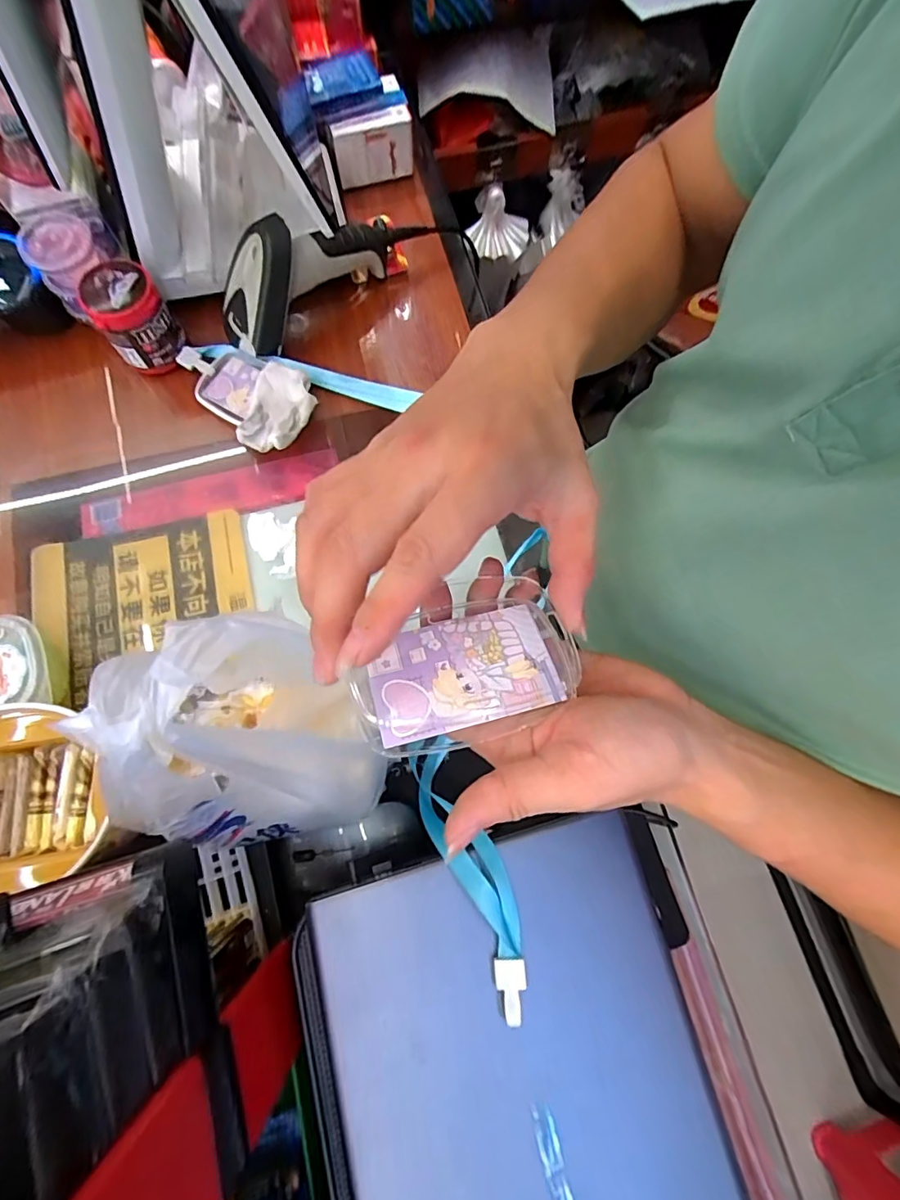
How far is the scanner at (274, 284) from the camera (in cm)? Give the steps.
Edges: (239, 348), (373, 250)
Physical size ≈ 16.0 cm
Size in pixels = √((373 - 239)² + (348 - 250)²) = 166 px
Focal length ≈ 510 px
Depth = focal length · physical size / size in pixels = 510 · 16.0 / 166 = 49.2 cm
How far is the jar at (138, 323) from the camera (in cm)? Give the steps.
Edges: (99, 264), (166, 373)
Physical size ≈ 12.3 cm
Size in pixels = √((166 - 99)² + (373 - 264)²) = 128 px
Depth = focal length · physical size / size in pixels = 510 · 12.3 / 128 = 49.0 cm
